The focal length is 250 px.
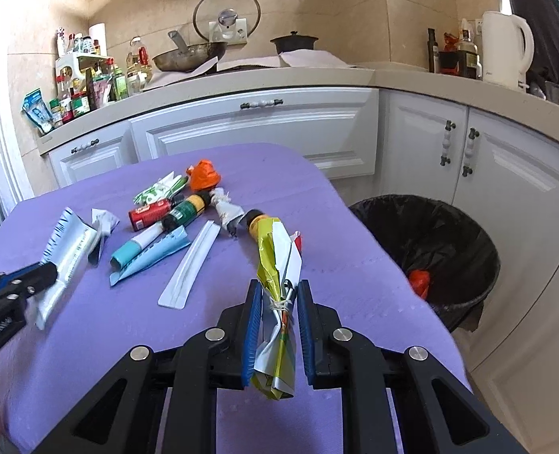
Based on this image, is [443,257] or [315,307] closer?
[315,307]

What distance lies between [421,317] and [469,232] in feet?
1.036

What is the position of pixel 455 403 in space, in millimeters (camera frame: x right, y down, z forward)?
(50, 50, 43)

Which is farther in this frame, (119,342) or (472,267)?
(472,267)

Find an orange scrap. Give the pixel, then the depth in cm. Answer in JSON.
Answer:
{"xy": [419, 281], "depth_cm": 37.4}

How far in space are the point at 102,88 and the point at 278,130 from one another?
703 mm

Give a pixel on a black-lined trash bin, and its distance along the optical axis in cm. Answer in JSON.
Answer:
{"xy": [439, 229], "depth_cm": 39.5}

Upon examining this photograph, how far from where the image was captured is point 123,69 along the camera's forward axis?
27.71 inches

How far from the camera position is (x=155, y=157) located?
0.651 metres

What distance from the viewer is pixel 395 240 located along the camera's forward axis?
450 millimetres

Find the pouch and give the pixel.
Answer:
(67, 249)

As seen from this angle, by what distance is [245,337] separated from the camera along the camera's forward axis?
0.256ft

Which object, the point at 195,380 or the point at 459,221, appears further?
the point at 459,221

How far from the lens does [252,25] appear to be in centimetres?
90.1

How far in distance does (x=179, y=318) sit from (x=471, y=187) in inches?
24.74

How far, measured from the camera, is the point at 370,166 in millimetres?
828

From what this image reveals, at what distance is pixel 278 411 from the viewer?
99mm

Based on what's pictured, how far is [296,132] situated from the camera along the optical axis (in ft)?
2.328

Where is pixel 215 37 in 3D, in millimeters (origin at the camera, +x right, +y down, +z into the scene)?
(-304, -905, 890)

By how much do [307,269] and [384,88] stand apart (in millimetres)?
763
